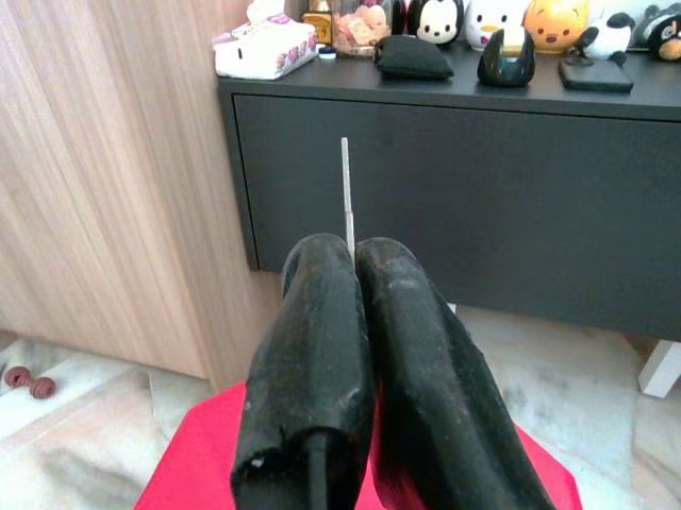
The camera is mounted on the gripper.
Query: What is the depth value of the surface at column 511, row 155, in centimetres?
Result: 53.5
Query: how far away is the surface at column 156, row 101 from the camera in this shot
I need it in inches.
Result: 19.1
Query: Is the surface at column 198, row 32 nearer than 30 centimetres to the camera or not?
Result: no
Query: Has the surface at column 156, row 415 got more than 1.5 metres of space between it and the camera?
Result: no
